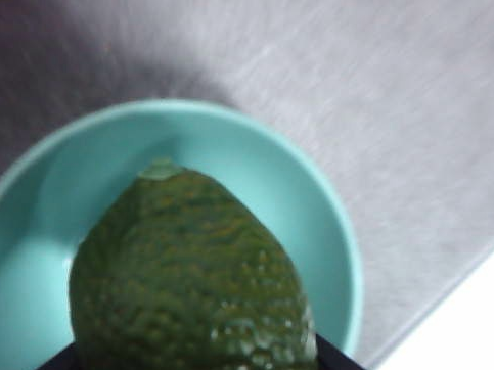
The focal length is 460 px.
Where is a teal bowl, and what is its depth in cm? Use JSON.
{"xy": [31, 223], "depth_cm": 15.5}
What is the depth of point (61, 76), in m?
0.176
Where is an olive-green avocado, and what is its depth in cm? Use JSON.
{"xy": [191, 315], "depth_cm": 7.8}
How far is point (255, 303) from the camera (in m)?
0.081
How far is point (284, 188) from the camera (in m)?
0.155
